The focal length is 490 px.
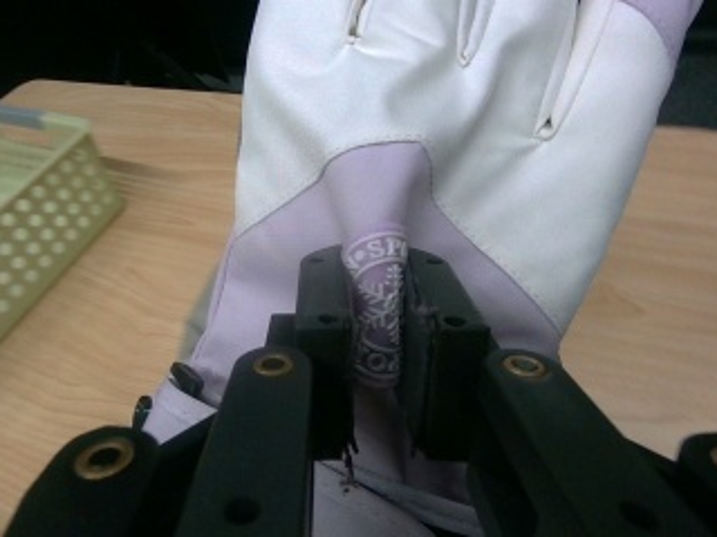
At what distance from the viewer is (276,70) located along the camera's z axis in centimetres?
12.5

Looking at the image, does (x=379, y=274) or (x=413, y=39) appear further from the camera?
(x=413, y=39)

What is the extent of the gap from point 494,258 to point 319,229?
0.133 ft

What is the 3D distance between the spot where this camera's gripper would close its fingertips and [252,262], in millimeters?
28

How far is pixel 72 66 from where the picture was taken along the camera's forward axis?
1.219 m

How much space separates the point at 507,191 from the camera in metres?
0.119

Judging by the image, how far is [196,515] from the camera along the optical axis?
0.145ft

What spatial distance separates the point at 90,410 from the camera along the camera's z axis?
29.8 centimetres

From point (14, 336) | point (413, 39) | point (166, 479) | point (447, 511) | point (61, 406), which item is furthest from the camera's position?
point (14, 336)

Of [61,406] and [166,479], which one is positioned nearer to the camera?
[166,479]

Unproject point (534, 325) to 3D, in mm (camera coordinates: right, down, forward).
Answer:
(41, 13, 118)

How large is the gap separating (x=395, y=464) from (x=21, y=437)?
0.304 m

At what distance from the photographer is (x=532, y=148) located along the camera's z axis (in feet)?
0.401

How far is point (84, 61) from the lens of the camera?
1247 mm

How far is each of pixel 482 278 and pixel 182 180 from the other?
1.269 feet

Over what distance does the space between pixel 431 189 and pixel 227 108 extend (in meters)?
0.454

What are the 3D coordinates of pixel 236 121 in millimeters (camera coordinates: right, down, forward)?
(-125, -150, 490)

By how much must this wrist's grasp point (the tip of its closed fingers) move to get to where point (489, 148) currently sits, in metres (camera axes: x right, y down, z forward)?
(0.031, -0.035, 0.007)

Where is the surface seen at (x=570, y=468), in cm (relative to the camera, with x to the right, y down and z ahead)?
(2.2, 2.1, 5.2)

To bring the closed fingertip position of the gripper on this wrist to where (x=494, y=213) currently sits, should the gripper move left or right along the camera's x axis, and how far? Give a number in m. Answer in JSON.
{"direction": "right", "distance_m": 0.031}

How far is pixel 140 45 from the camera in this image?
53.65 inches

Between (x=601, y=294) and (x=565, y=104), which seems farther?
(x=601, y=294)

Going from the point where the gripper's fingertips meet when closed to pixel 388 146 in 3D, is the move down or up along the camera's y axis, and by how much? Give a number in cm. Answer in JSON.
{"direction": "up", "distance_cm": 3.2}

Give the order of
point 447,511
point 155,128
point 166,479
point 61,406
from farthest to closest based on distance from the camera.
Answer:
1. point 155,128
2. point 61,406
3. point 447,511
4. point 166,479

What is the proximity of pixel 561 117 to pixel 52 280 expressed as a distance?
1.258 ft

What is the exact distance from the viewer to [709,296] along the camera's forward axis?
306mm
